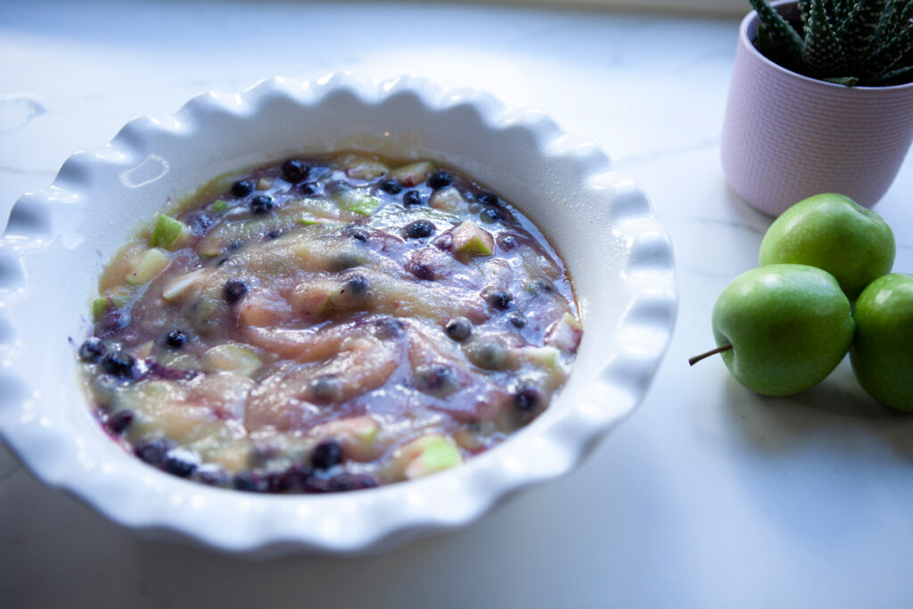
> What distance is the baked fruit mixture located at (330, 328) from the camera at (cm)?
45.9 cm.
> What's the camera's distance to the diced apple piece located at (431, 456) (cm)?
40.2 cm.
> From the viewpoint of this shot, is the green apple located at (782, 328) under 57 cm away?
Yes.
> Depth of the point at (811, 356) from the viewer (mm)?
442 mm.
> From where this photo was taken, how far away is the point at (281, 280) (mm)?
477 mm.
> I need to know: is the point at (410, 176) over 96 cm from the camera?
No.
